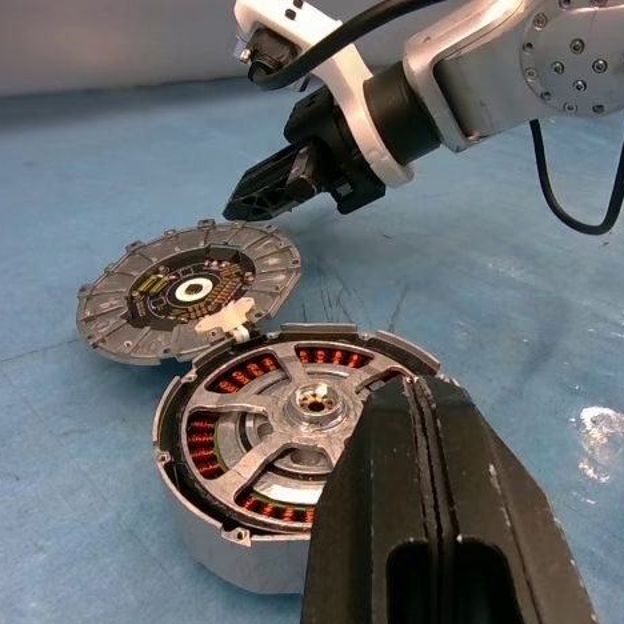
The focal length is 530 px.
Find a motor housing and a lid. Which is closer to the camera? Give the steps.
Motor housing: pixel (220, 544), depth: about 13.3 cm
Lid: pixel (188, 288), depth: about 21.5 cm
Compare the depths: 13.3 < 21.5
Closer: motor housing
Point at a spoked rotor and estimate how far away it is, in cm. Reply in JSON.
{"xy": [318, 398], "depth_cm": 16.3}
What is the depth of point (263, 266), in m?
0.219
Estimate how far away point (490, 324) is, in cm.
26.8
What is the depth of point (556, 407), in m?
0.223
